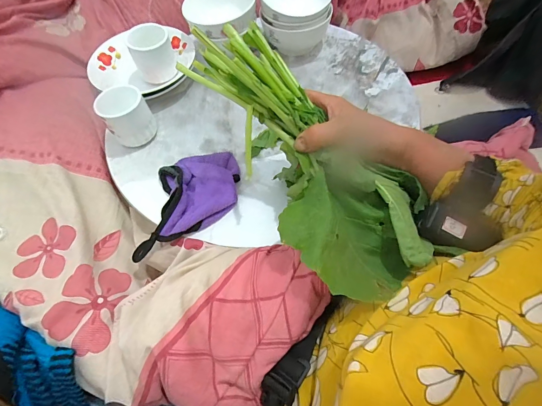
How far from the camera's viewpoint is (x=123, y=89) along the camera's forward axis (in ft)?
1.436

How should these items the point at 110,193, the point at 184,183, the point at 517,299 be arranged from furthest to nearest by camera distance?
1. the point at 110,193
2. the point at 184,183
3. the point at 517,299

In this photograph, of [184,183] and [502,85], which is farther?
[502,85]

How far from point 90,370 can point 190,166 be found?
10.40 inches

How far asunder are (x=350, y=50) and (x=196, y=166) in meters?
0.371

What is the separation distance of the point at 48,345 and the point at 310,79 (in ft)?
1.692

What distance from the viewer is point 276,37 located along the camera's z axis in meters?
0.525

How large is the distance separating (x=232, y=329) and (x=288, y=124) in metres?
0.220

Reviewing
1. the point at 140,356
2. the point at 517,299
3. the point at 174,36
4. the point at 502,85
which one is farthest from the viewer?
the point at 502,85

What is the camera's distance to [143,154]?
1.527 feet

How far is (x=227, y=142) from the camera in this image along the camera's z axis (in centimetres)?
46.9

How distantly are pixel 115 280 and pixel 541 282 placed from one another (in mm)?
420

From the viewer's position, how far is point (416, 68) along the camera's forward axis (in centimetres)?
64.6

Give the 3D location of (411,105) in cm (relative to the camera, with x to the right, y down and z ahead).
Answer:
(22.0, -15.3, 48.5)

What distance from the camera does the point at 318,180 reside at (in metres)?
0.323

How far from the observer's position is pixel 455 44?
2.040ft

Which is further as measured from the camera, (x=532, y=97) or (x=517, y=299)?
(x=532, y=97)

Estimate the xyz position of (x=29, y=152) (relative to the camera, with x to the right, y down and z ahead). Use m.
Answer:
(-0.349, -0.074, 0.447)

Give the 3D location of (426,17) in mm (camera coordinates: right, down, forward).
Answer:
(322, -385, 642)

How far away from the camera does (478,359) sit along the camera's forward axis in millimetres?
168

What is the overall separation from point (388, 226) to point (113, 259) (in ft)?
1.142

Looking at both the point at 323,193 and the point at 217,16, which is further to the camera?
the point at 217,16

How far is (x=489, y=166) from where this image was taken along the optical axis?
314 millimetres
